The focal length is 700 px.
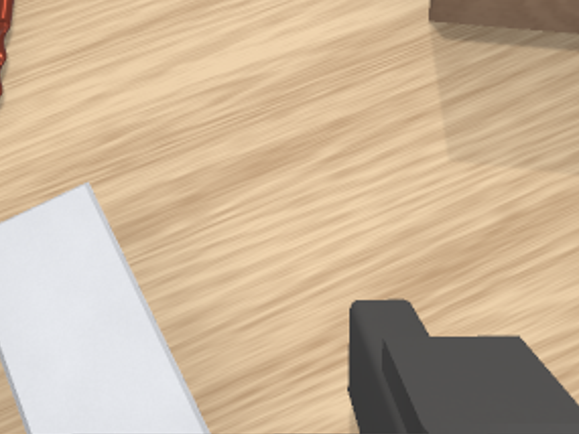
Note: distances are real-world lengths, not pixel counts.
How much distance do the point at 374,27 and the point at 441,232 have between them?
0.08m

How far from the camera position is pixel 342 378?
193 mm

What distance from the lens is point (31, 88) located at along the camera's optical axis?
23.2 cm

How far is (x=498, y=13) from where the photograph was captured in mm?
240

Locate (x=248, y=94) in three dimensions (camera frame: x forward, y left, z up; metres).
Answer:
(0.232, 0.014, 0.041)

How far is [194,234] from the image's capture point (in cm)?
21.0

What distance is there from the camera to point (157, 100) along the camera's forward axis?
0.23 m

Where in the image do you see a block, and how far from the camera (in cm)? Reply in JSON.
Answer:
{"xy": [76, 325], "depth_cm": 16.8}

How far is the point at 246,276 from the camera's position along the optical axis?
0.671 feet

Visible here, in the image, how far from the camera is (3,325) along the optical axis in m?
0.17

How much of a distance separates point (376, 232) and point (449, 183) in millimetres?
28

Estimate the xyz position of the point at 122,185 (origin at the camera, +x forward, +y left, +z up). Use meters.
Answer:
(0.217, 0.052, 0.010)

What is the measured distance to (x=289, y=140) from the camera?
225mm
